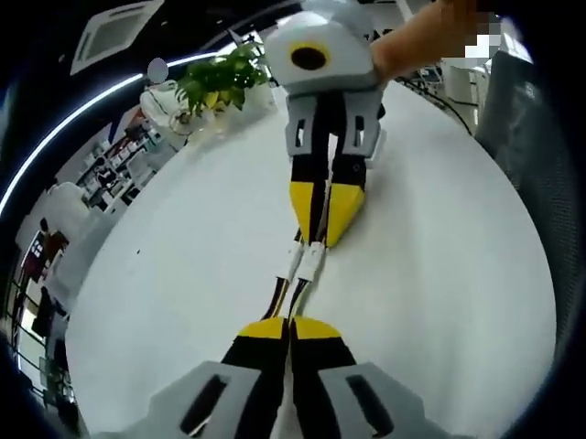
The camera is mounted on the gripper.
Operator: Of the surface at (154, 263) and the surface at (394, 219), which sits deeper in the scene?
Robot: the surface at (154, 263)
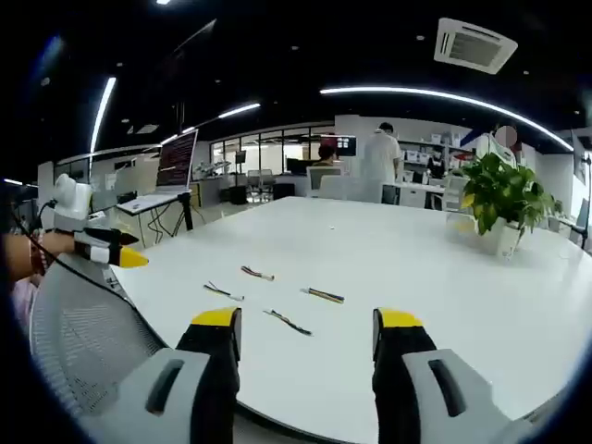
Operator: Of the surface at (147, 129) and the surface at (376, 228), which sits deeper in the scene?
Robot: the surface at (147, 129)
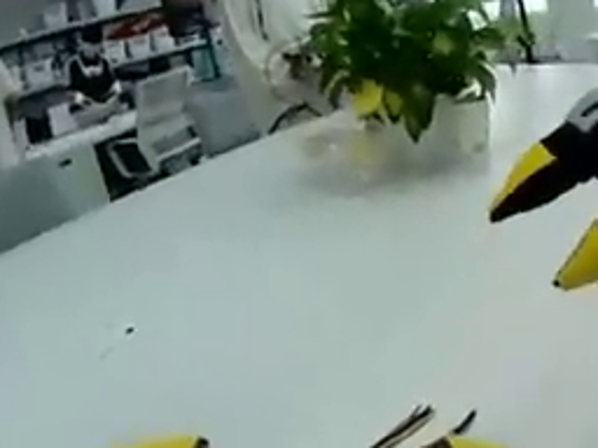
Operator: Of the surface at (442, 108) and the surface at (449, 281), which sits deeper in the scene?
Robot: the surface at (442, 108)
